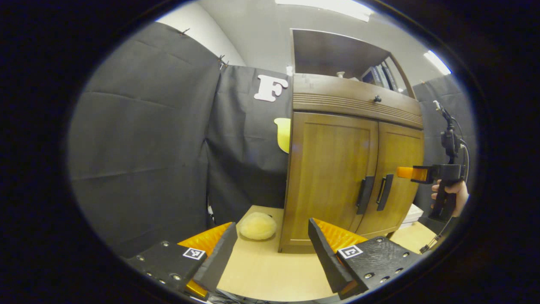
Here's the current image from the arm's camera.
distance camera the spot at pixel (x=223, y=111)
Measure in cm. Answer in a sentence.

The distance from the camera to the spot at pixel (x=223, y=111) is 100.7 centimeters.

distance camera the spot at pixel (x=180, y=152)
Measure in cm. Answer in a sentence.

The distance from the camera to the spot at pixel (x=180, y=152) is 72.5 centimeters.

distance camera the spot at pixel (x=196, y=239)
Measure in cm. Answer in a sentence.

The distance from the camera to the spot at pixel (x=196, y=239) is 9.2 centimeters.

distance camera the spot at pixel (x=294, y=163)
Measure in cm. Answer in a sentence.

The distance from the camera to the spot at pixel (x=294, y=163) is 38.0 centimeters.

